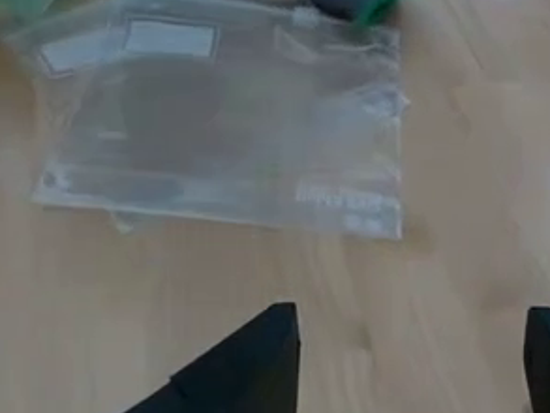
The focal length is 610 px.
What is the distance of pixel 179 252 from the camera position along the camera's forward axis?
0.877 ft

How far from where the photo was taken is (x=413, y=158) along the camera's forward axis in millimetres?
302

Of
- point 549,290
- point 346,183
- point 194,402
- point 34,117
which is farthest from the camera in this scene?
point 34,117

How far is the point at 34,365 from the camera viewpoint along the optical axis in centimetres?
23.7

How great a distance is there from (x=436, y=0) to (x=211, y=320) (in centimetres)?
25.6

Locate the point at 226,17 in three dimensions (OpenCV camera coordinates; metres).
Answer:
(-0.027, -0.109, 0.362)

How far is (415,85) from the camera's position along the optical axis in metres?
0.335

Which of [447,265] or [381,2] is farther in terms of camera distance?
[381,2]

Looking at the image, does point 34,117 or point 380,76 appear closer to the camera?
point 34,117

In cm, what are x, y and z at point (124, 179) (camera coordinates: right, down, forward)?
(-6.8, -1.2, 29.1)

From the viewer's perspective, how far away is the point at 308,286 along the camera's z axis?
0.258 meters

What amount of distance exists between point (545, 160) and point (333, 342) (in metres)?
0.153

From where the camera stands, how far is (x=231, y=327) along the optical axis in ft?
0.809

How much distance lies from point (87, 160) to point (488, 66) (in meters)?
0.225

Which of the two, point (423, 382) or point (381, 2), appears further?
point (381, 2)

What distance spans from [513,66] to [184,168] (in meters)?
0.199

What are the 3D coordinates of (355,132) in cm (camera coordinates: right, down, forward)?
(4.2, -3.8, 31.1)

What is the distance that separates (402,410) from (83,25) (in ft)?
0.878

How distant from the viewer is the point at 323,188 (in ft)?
0.950

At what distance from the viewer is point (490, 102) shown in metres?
0.328

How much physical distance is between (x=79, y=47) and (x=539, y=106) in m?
0.253

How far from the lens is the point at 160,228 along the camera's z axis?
27.5 centimetres

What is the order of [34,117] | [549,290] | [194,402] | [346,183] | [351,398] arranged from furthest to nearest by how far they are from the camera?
[34,117]
[346,183]
[549,290]
[351,398]
[194,402]
